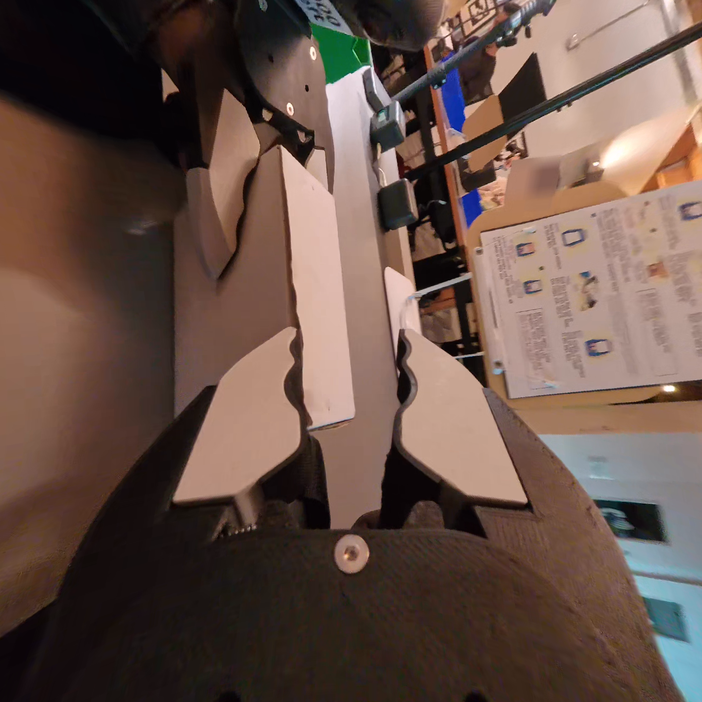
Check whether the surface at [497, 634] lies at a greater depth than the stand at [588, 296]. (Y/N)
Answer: N.
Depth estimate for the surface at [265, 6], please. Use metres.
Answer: 0.149 metres.
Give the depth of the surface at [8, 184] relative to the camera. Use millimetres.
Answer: 143 millimetres.
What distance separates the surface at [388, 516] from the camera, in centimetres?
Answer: 37.6 centimetres.
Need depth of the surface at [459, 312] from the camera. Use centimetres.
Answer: 183.4 centimetres.
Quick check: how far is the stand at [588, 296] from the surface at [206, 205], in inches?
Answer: 21.1 inches.
